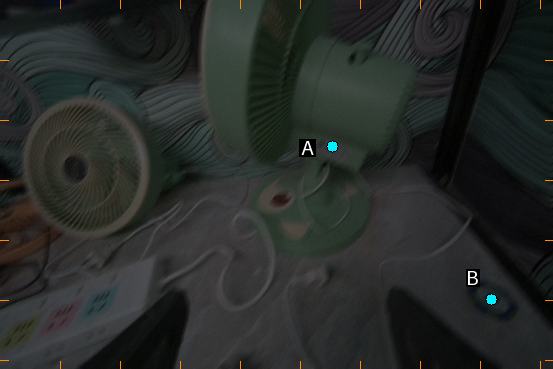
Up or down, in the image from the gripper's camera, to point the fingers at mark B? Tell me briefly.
Shift down, then it points at mark B.
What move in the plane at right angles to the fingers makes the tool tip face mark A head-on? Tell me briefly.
The offset is 6.2 centimeters right and 0.2 centimeters up.
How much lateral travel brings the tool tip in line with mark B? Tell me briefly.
24.0 centimeters right.
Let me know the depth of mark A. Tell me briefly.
27.1 centimeters.
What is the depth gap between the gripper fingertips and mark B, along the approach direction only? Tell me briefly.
9.7 centimeters forward.
